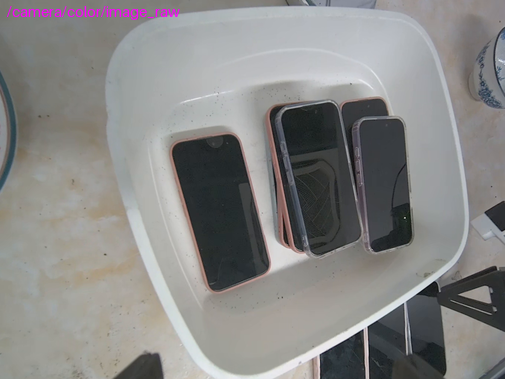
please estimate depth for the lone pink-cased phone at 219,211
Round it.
26 centimetres, roughly.
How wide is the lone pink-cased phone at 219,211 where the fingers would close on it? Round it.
7 centimetres or so.
